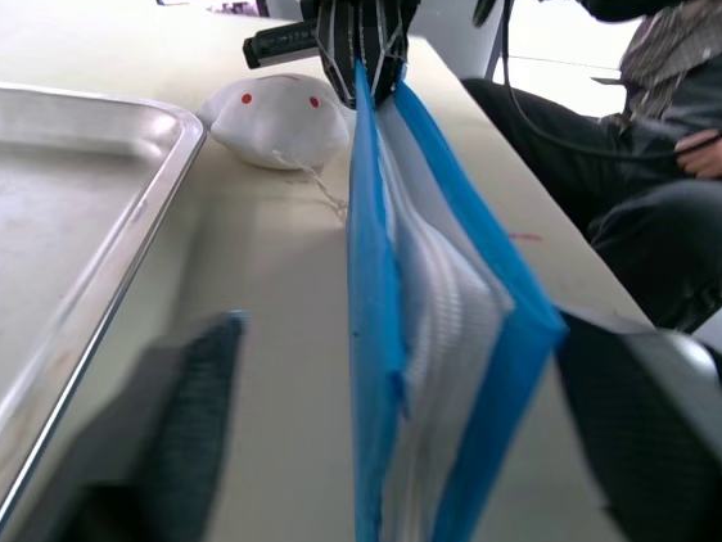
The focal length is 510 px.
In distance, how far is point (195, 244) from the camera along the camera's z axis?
22.1 cm

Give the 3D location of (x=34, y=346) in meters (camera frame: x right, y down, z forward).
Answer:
(-0.109, 0.025, 0.165)

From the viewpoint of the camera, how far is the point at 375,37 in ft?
0.611

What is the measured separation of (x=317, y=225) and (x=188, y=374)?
179 mm

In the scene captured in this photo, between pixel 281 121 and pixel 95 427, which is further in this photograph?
pixel 281 121

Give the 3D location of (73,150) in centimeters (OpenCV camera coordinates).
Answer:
(-16.1, -6.7, 27.8)

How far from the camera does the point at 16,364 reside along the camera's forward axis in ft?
0.519

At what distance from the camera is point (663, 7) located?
258mm

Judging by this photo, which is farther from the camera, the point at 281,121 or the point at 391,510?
the point at 281,121

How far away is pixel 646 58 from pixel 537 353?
3.831 feet

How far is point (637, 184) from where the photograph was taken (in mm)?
916

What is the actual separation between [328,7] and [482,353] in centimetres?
17.3

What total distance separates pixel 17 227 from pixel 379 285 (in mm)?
204

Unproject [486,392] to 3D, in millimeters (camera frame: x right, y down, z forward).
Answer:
(20, 20, 82)

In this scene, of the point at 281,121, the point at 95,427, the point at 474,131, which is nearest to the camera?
the point at 95,427

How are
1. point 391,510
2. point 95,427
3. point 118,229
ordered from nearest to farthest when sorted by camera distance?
1. point 95,427
2. point 391,510
3. point 118,229

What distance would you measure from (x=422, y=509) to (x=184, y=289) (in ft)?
0.454

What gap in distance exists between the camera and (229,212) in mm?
246

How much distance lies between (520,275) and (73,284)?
174 millimetres

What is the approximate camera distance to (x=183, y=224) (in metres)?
0.233

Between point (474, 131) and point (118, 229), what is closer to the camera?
point (118, 229)

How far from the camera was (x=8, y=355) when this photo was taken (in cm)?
16.1

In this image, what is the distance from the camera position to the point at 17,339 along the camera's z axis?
0.166 meters
